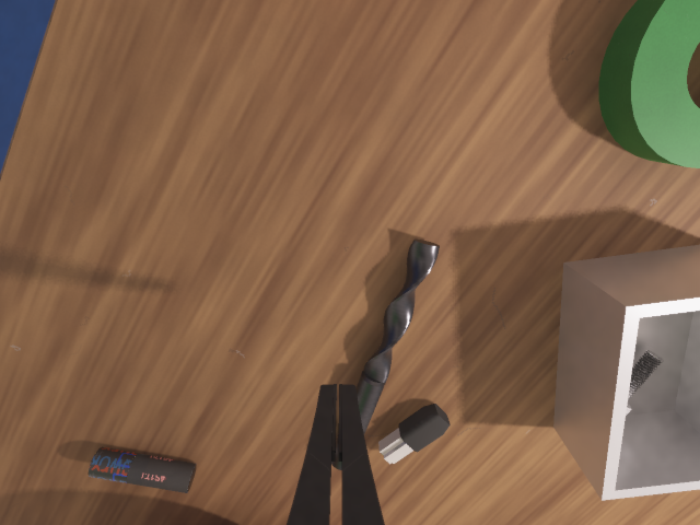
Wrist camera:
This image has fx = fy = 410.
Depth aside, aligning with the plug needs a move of 3.7 centimetres right and 6.2 centimetres down.
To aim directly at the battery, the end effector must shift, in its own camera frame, down.
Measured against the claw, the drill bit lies right.
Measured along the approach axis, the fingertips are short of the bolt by 4.1 centimetres.
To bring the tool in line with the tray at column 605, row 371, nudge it right.
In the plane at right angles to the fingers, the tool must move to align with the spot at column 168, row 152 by 6.8 centimetres left and 7.4 centimetres up.
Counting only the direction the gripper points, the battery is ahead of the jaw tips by 3.9 centimetres.
